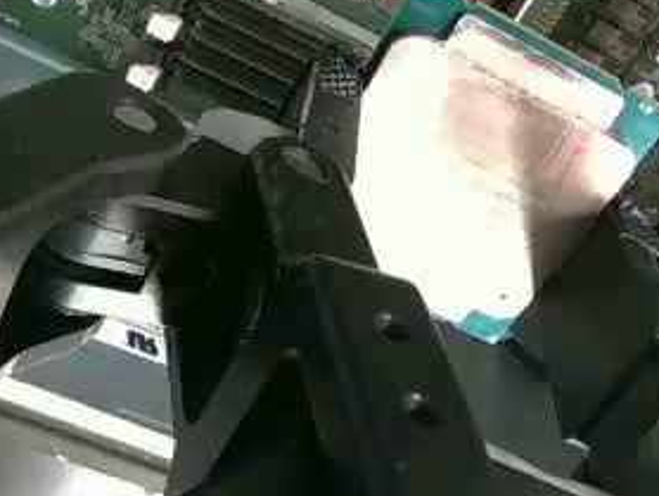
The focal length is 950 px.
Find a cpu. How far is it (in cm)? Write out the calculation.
Position in the image: (484, 172)
Endpoints: (361, 105), (580, 228)
Size in pixels = sqrt((580 - 361)^2 + (228 - 105)^2) = 251 px
Actual size: about 3.9 cm
Depth = focal length * actual size / size in pixels = 950 * 3.9 / 251 = 14.8 cm
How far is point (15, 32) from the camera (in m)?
0.320
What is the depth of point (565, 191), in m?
0.144
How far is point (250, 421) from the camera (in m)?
0.094
